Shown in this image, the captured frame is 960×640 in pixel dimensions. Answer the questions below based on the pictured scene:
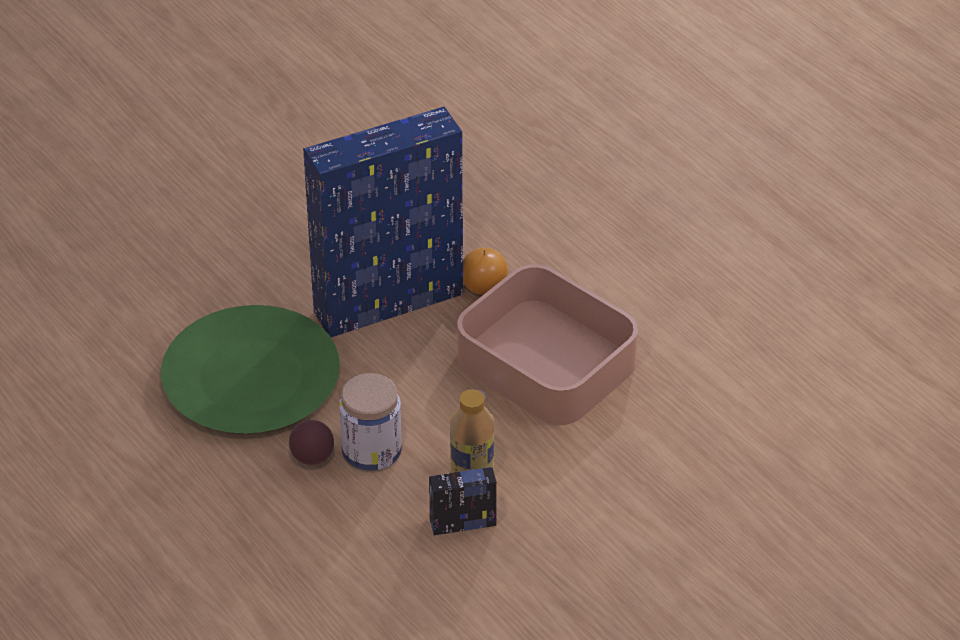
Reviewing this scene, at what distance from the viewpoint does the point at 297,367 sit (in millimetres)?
3161

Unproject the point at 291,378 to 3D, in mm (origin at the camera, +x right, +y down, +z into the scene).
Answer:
(-245, 76, 3147)

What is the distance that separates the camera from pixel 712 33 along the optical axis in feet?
12.034

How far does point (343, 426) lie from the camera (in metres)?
3.002

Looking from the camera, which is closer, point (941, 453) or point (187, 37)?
point (941, 453)

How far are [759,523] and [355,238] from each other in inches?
24.71

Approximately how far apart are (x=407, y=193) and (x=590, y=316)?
1.000 ft

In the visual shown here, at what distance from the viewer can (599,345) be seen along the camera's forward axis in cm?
319.2

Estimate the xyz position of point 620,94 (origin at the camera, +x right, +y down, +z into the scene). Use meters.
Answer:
(0.207, -0.332, 3.565)

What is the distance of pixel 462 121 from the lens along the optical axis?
138.59 inches

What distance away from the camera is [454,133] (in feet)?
10.029

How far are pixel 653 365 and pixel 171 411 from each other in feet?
2.063

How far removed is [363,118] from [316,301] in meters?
0.418

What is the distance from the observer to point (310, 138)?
3492 mm

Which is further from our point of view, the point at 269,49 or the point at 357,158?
the point at 269,49

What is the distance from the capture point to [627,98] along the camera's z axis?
355.8cm

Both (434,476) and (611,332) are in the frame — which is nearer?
(434,476)

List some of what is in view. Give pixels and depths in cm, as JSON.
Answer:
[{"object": "box", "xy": [385, 220], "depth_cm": 310.5}, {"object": "plate", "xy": [250, 369], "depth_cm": 315.8}]
